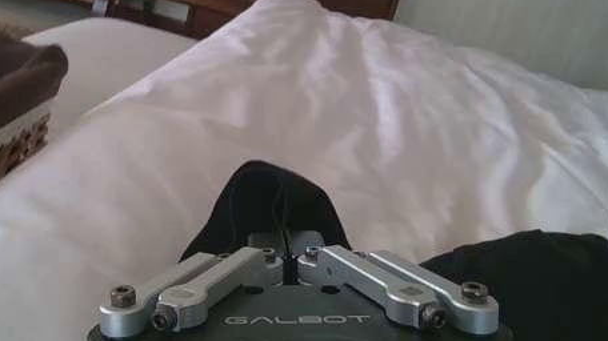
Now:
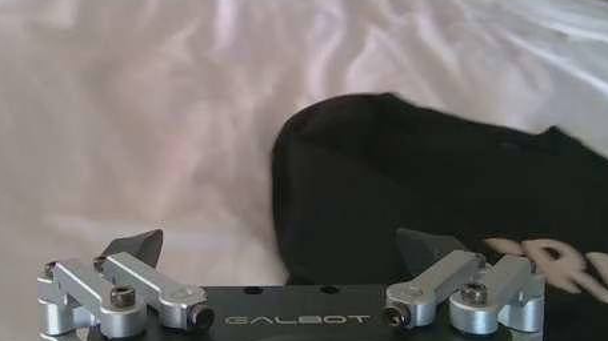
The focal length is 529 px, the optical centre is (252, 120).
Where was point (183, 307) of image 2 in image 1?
moved
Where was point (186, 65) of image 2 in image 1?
[355, 177]
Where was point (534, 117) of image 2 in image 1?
out of view
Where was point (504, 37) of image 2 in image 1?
out of view
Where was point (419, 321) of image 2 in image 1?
moved
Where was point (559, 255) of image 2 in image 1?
out of view
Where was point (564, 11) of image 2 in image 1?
out of view
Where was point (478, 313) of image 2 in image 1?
moved
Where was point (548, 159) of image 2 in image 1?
out of view
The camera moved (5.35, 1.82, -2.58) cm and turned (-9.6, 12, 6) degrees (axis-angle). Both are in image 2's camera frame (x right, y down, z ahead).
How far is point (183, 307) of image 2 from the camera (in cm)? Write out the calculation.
Same point in image 1: it moved, so can't triangulate
Estimated depth ≈ 12.9 cm
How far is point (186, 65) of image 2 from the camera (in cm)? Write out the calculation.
Same point in image 1: (355, 177)
Lens distortion: small
With the camera's turn undone = (355, 177) rotated by (9.6, -12, -6) degrees = (243, 83)
Parallax in x = 243 − 186 = 57 px
Pixels from centre = 243 − 252 = -9 px
Depth = (focal length × move right − pixels from centre × move ahead) / parallax = (529 × 5.35 − (-9) × (-2.58)) / 57 = (2830.15 − 23.22) / 57 = 2806.93 / 57 = 49.2 cm
